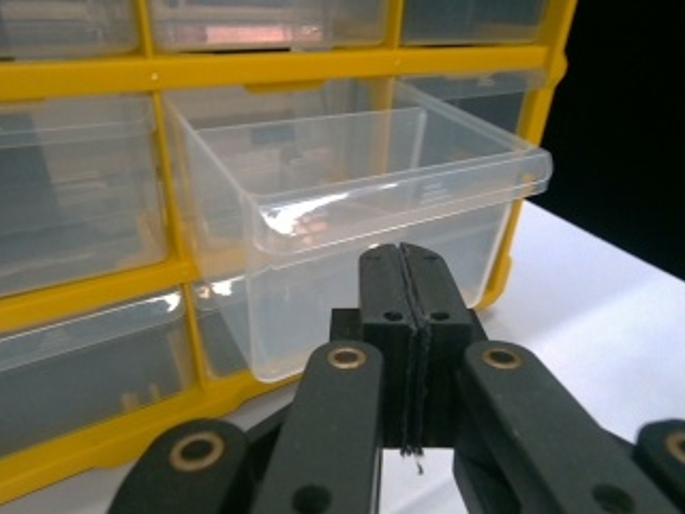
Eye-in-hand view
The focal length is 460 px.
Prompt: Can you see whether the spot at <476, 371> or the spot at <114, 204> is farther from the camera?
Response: The spot at <114, 204>.

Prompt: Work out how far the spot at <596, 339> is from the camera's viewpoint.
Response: Approx. 380 millimeters.

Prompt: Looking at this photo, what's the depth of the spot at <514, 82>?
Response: Approx. 287 millimeters.

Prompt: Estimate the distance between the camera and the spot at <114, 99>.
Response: Approx. 183 millimeters.

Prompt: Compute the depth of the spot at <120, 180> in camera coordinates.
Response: Approx. 203 millimeters.

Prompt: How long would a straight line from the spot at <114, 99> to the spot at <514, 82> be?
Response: Approx. 229 millimeters.

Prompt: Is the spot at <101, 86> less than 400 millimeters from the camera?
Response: Yes.

